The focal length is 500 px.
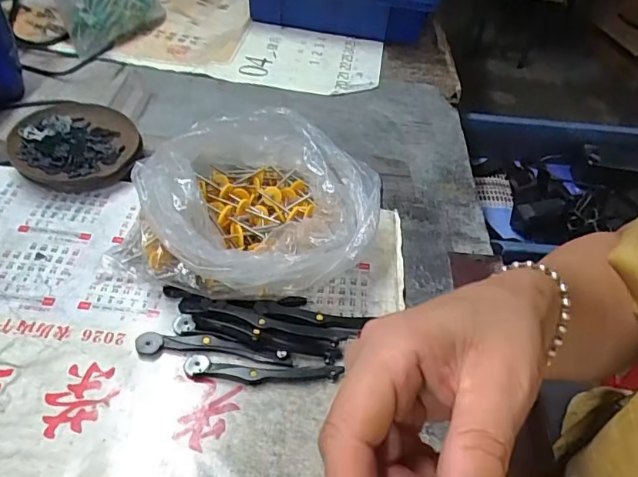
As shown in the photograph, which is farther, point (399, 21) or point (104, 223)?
point (399, 21)

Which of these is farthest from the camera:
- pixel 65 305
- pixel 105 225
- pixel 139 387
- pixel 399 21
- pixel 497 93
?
pixel 497 93

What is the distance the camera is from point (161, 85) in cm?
61.7

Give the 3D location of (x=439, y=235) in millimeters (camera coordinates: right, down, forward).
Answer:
(113, -3, 473)

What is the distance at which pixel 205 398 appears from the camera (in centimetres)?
34.8

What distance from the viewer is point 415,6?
27.64 inches

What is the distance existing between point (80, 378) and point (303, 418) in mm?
157

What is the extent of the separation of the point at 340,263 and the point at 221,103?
31.1 cm

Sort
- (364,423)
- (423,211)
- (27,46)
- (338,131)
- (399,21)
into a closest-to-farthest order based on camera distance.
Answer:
(364,423), (423,211), (338,131), (27,46), (399,21)

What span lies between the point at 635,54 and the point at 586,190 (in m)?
1.550

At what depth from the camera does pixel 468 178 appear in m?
0.537

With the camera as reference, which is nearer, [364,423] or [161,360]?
[364,423]

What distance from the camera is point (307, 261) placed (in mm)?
371

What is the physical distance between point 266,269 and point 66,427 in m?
0.165

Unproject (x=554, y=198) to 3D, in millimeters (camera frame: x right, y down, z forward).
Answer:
(335, -56, 721)

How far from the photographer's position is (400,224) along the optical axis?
475 mm

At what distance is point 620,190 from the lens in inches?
29.43

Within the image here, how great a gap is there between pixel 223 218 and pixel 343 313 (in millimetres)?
123

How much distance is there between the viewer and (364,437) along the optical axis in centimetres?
17.0

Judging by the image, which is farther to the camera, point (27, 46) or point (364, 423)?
point (27, 46)

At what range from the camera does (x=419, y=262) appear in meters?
0.445

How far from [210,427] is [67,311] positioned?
147 millimetres

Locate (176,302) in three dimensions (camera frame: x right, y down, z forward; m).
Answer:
(-0.112, 0.051, 0.396)
